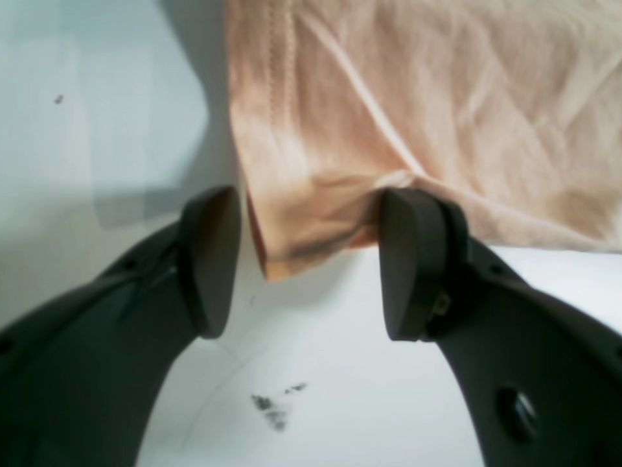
Tell me how far into the scene point (x=269, y=338) sits, measured from the camera.
11.6 cm.

Between point (x=29, y=352) and point (x=344, y=344), which is at greater depth?
Point (x=344, y=344).

Tell me how far into the scene point (x=286, y=124) sits, measured from the camera.
11.5 cm.

How far off is point (x=473, y=162) from whoever took this picture?
12.9 cm.

please estimate depth for point (x=120, y=198)
11.2 cm.

what is distance between point (x=286, y=124) and point (x=344, y=344)
7.6 cm.

